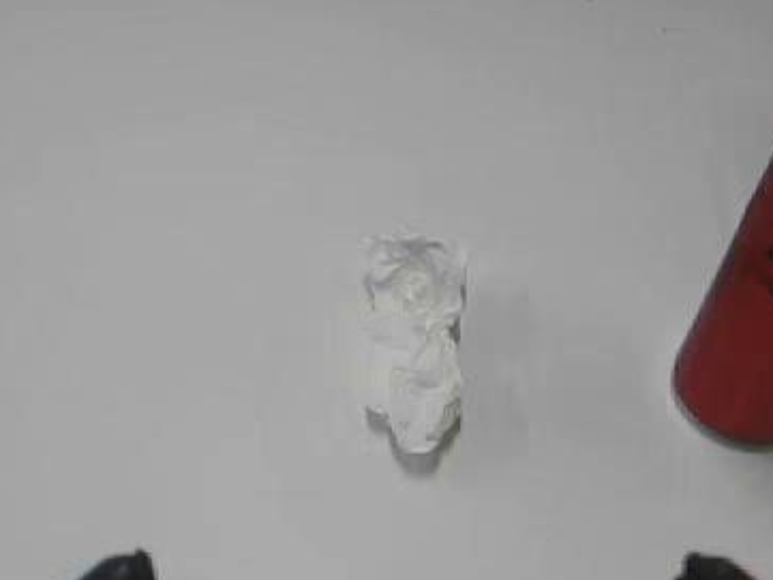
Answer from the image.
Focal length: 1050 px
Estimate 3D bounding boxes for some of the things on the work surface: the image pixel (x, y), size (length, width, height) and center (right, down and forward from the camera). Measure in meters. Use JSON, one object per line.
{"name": "crumpled white tissue", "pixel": [414, 285], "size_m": [0.095, 0.040, 0.022], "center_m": [0.011, 0.023, 0.413]}

